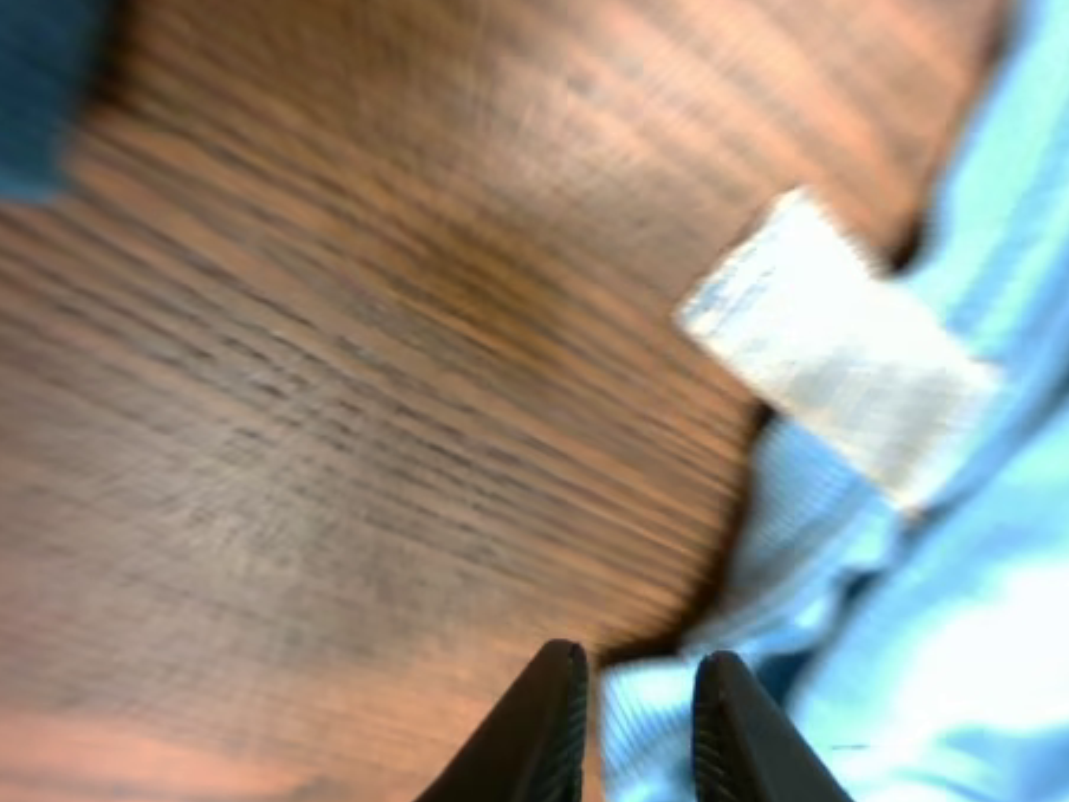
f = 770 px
the white label grasp width: 28 millimetres
the white label depth (from camera): 124 millimetres
